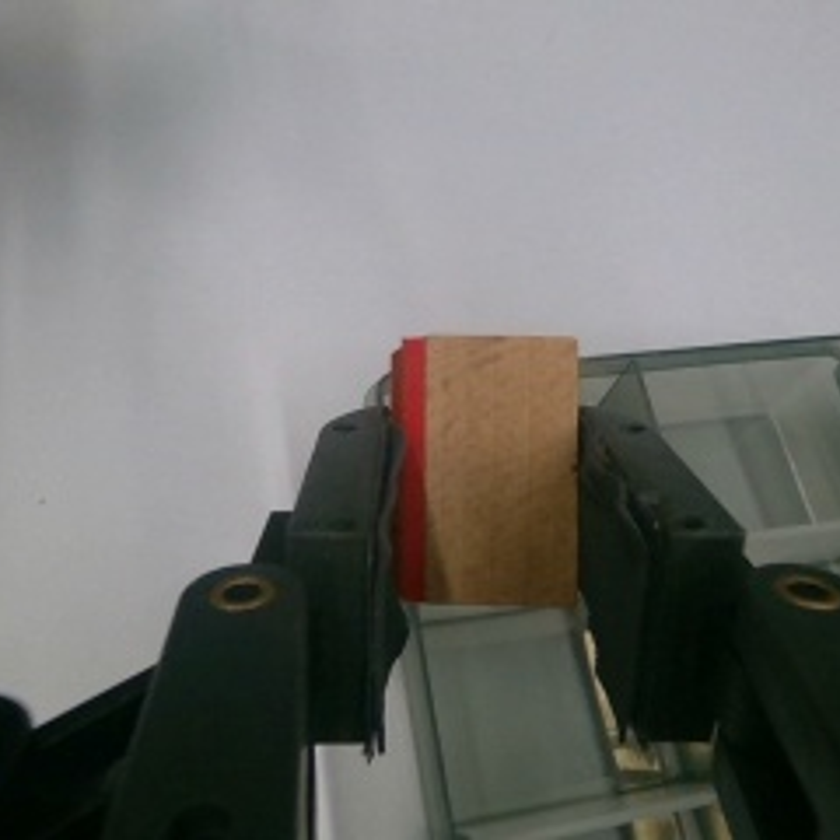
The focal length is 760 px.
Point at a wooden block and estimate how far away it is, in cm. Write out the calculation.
Location: (484, 390)
Opposite edges: (484, 337), (484, 603)
Apparent size = 603 − 337 = 266 px
Actual size ≈ 2.9 cm
Distance from the camera = focal length × actual size ÷ apparent size = 760 × 2.9 ÷ 266 = 8.3 cm
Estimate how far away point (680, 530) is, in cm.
6.9
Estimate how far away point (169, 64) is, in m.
0.265
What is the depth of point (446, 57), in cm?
28.5
